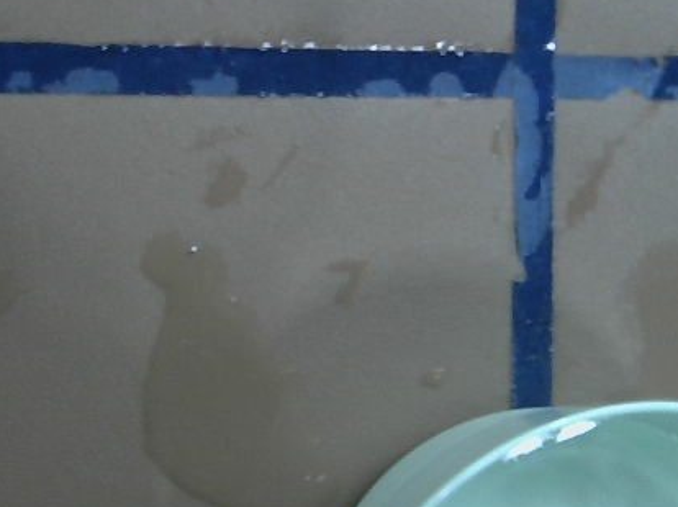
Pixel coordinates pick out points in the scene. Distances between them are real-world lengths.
Can you measure point (392, 337) to point (413, 201)? Reply in plain English. About 30 mm.
Let me know the depth of point (328, 210). Reply in plain English. Looks like 164 mm.
Can you measure point (411, 152) to point (655, 398)? Reply in plain English. Around 84 mm.
I want the one farther from the camera, point (655, 398) or point (216, 424). Reply in plain English. Point (655, 398) is farther.
Estimate how far from the lens point (392, 337) is. Reply in plain English. I'd say 169 mm.
How far does point (143, 76) lie from the point of view of this shot? Reply in plain English. About 153 mm from the camera.
